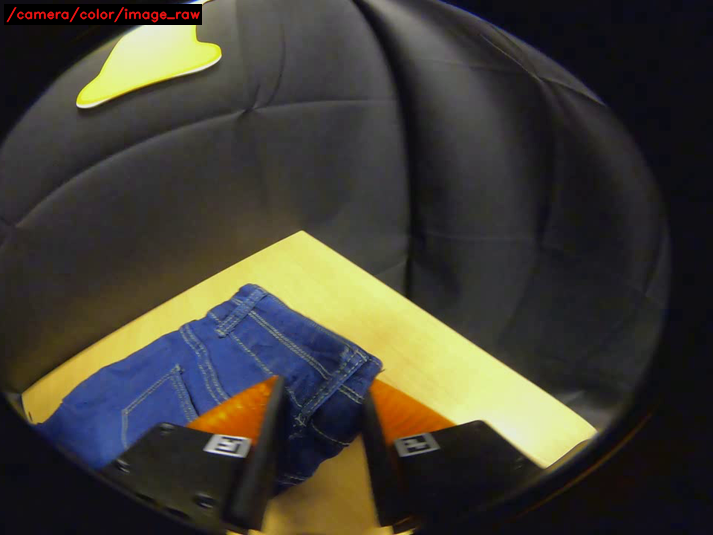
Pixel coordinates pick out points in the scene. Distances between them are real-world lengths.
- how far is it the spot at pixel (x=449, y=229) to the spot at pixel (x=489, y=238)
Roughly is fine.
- That's roughly 84 mm.
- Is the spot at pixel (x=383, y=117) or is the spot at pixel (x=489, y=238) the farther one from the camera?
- The spot at pixel (x=489, y=238) is the more distant one.
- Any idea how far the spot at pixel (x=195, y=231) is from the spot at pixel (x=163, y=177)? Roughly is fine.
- Somewhere around 96 mm.
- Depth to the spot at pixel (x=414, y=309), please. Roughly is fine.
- Its depth is about 228 mm.
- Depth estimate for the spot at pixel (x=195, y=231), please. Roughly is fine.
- Depth: 261 mm.
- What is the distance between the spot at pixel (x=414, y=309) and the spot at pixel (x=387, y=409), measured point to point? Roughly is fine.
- Best guess: 141 mm.
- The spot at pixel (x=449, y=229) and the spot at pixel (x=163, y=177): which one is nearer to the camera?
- Should be the spot at pixel (x=163, y=177).
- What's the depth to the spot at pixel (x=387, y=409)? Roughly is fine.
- Roughly 95 mm from the viewpoint.
